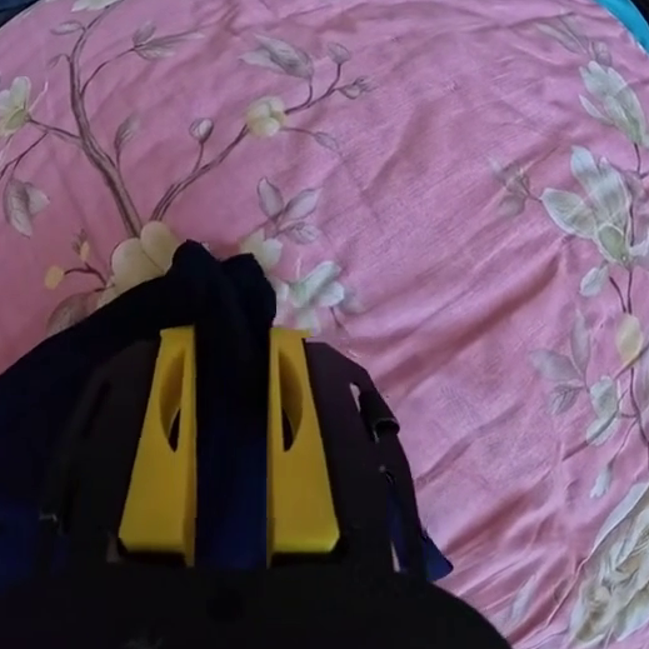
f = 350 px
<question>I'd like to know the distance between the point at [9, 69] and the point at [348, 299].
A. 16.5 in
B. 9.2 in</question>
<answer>A. 16.5 in</answer>
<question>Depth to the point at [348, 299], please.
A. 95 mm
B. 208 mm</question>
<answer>B. 208 mm</answer>
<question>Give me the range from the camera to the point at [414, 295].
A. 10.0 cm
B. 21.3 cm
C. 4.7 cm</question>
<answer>B. 21.3 cm</answer>
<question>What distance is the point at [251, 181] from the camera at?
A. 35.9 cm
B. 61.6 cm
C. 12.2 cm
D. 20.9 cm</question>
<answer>D. 20.9 cm</answer>
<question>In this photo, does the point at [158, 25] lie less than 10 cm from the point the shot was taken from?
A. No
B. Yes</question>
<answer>A. No</answer>
